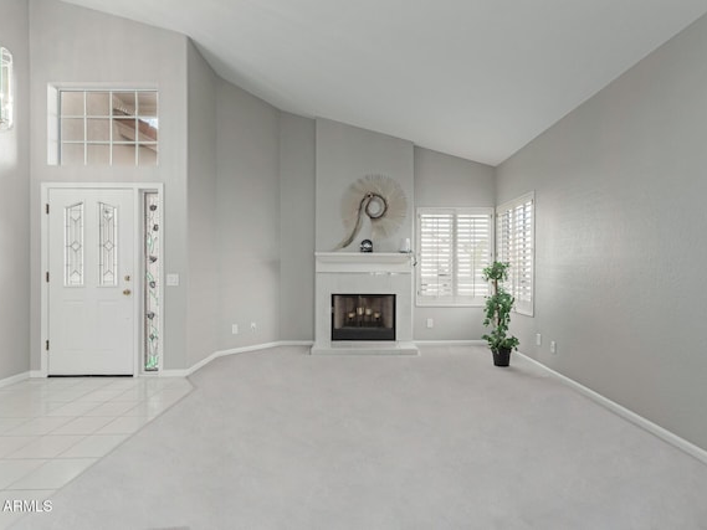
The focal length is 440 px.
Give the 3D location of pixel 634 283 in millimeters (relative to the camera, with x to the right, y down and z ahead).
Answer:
(2129, 142, 3261)

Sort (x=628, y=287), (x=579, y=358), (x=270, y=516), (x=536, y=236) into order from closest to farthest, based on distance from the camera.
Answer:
1. (x=270, y=516)
2. (x=628, y=287)
3. (x=579, y=358)
4. (x=536, y=236)

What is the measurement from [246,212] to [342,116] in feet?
6.18

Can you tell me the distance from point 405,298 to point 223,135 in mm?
3308

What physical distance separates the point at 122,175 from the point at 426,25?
3.44 metres

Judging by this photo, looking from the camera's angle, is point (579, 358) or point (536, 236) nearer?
point (579, 358)

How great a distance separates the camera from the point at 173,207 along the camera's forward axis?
469 cm

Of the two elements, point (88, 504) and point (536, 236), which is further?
point (536, 236)

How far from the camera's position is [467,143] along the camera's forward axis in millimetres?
5812

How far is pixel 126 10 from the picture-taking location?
14.8 feet

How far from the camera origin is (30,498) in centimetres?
220

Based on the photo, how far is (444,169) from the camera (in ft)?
21.4

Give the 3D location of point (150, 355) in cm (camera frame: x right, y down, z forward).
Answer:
(-221, 99, 479)

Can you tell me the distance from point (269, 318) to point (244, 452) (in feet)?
12.0

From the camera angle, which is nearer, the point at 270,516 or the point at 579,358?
the point at 270,516

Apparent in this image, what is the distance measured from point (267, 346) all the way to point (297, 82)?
11.7ft

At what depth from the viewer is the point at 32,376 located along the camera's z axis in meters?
4.65

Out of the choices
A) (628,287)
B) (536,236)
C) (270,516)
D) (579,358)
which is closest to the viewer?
(270,516)

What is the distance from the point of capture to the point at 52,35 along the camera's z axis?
4690 millimetres

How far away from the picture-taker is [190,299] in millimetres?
4792

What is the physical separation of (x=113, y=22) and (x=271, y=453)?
471 centimetres

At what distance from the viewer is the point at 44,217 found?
4.66 metres

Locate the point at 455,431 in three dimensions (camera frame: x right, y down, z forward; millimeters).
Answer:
(725, 1184, 3083)
